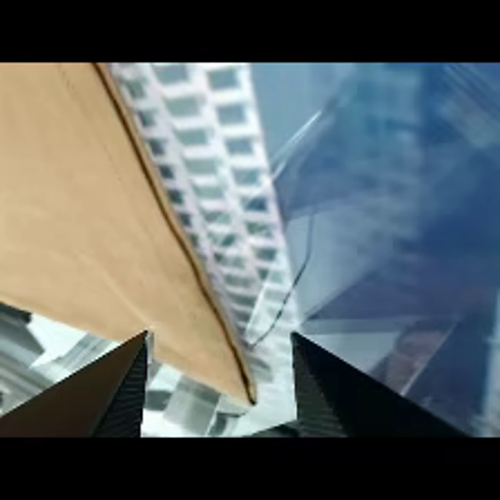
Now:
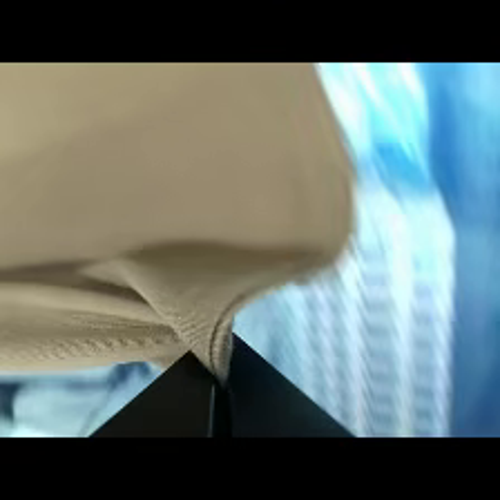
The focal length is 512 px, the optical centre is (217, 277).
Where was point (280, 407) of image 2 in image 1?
on the gripper
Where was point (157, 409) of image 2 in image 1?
on the gripper
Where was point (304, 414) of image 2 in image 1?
on the gripper
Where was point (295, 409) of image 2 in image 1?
on the gripper
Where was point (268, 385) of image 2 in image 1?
on the gripper
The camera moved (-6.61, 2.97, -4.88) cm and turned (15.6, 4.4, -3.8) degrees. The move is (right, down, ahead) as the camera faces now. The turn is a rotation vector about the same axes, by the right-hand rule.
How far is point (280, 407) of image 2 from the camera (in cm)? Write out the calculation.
Same point in image 1: it moves with the camera, so can't triangulate
Depth by eye ~ 13.5 cm
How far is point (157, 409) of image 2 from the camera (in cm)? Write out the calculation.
Same point in image 1: it moves with the camera, so can't triangulate
Depth by eye ~ 13.2 cm
